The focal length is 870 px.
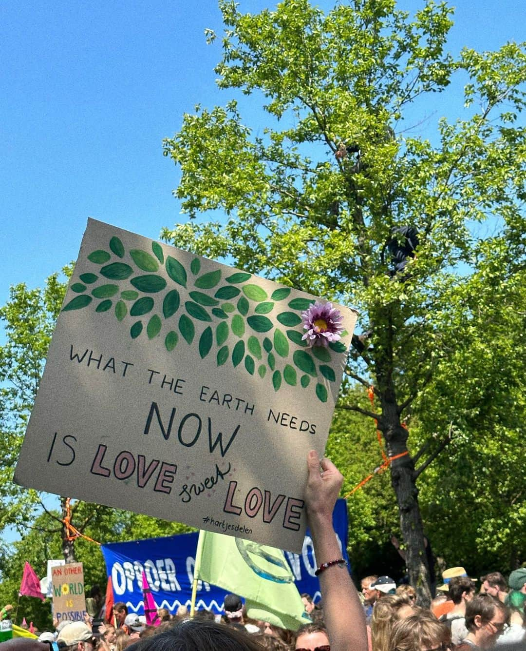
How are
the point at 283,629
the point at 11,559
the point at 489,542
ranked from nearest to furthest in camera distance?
the point at 283,629
the point at 489,542
the point at 11,559

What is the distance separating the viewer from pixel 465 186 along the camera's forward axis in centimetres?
1597

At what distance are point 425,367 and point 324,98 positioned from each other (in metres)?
5.61

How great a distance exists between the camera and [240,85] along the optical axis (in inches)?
739

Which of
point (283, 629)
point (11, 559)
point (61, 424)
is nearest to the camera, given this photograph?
point (61, 424)

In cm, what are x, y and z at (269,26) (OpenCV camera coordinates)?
(14, -630, 1822)

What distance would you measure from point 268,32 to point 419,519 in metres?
10.3

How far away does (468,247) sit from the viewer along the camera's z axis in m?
15.8

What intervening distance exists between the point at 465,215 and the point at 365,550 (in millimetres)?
28284

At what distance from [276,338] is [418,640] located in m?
1.87

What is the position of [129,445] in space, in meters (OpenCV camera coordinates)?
(-0.48, 0.43, 3.10)

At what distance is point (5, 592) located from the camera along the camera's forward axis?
146ft

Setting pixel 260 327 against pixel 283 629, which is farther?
pixel 283 629

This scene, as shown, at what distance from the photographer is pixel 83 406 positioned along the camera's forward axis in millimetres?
3055

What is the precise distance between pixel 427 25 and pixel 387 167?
3.85 metres

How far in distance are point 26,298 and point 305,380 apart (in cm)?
2637

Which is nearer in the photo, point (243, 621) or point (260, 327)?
point (260, 327)

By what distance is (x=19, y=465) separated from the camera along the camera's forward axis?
2.88 metres

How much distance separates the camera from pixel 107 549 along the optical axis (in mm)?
12836

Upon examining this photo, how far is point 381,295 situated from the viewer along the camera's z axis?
1530 centimetres

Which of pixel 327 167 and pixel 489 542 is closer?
pixel 327 167

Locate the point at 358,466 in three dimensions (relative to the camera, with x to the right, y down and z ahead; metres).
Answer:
(4.18, 6.21, 38.03)

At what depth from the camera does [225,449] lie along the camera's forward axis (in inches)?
127
